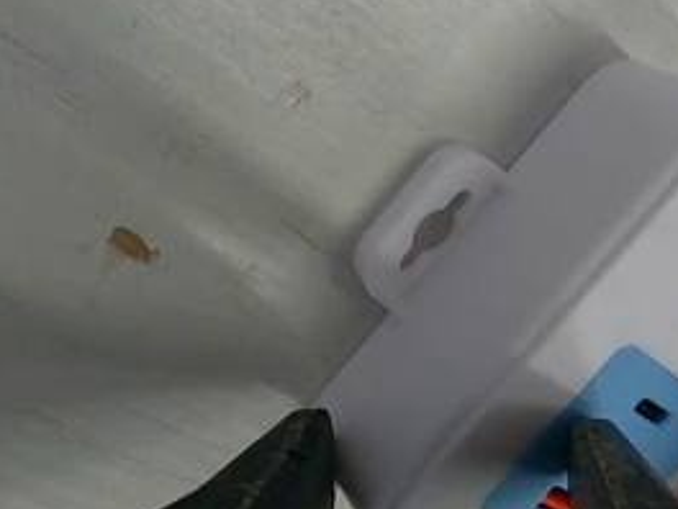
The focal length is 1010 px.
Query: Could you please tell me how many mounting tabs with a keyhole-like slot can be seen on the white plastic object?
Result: There is one mounting tab visible.
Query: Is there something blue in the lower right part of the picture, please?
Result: Yes, there is.
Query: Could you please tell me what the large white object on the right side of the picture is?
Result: It looks like a white plastic power strip.
Query: Tell me the distance from the viewpoint to the white plastic power strip seen at (558, 253). Answer in cm. Number only.
Result: 13.4
Query: Judge whether the point at (104, 52) lies more than 18 centimetres away from the camera.
Result: Nope
Query: How much farther than the point at (584, 489) is the point at (150, 304) from the camera, in cm? Number only.
Result: 2.7
